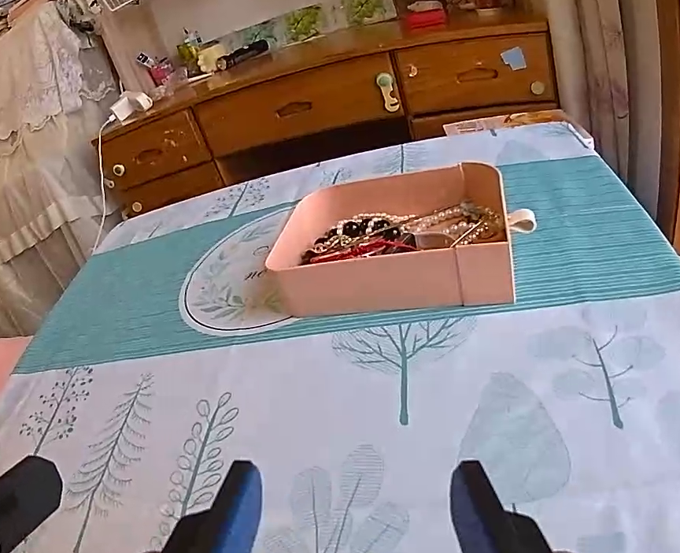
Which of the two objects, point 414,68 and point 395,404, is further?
point 414,68

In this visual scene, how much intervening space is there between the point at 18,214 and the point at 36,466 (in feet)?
4.907

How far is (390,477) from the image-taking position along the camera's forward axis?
9.31 inches

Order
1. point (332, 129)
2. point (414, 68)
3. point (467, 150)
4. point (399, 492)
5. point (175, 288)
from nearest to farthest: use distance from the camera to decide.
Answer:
point (399, 492), point (175, 288), point (467, 150), point (414, 68), point (332, 129)

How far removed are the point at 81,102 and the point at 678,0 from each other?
1502 mm

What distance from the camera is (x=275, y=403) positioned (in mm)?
304

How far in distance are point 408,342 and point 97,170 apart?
4.418 feet

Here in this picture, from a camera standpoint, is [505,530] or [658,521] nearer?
[505,530]

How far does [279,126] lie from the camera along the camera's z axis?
1.116 meters

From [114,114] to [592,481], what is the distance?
4.633ft

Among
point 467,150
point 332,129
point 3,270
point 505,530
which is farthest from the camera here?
point 3,270

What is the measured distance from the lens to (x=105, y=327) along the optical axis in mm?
462

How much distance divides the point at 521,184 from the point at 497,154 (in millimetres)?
82

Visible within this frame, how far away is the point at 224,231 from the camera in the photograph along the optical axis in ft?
1.786

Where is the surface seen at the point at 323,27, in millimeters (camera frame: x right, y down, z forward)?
(-60, -826, 1442)

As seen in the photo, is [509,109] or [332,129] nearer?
[509,109]

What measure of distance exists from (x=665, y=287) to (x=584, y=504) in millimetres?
179

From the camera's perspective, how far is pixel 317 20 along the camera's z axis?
143.0 cm

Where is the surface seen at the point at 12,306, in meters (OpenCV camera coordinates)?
(-1.203, 0.063, 1.471)

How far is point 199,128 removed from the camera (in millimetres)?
1149

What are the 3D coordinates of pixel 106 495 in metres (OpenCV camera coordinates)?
(-0.164, 0.145, 0.279)

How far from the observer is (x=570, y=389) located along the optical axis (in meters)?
0.245

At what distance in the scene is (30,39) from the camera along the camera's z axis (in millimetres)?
1145
